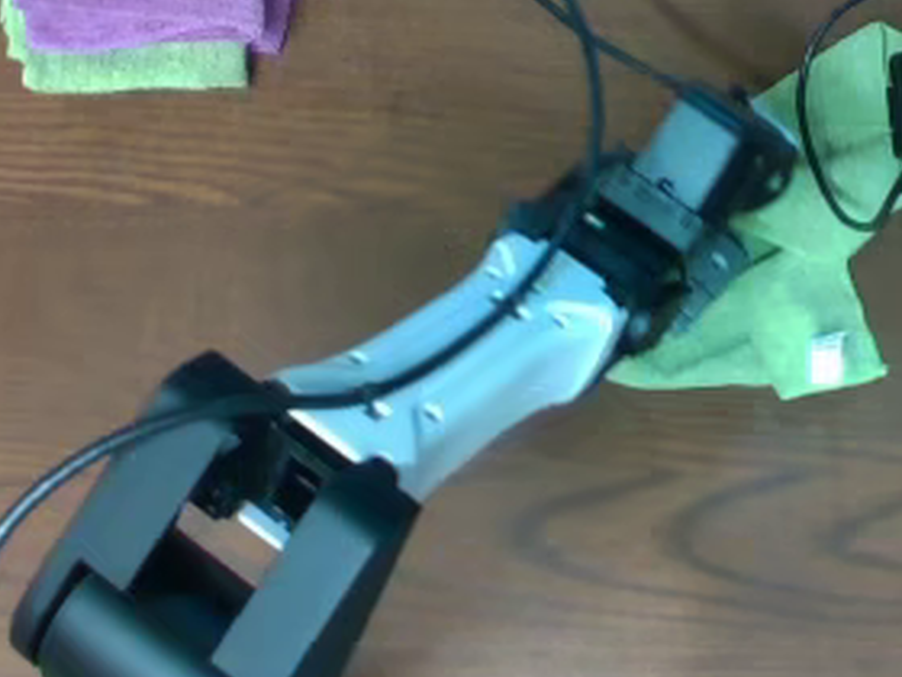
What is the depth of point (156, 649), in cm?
46.7
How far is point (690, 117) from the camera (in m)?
0.68
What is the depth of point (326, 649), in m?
0.47
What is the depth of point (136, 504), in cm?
46.7
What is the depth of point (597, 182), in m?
0.81
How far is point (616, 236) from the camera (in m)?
0.65
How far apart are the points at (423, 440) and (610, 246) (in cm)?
17.0
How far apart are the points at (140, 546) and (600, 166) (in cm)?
40.0
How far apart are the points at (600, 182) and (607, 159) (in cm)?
1.3
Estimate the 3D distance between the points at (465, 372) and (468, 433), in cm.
2.5
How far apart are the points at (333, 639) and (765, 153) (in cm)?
33.2
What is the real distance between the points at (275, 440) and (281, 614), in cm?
6.0
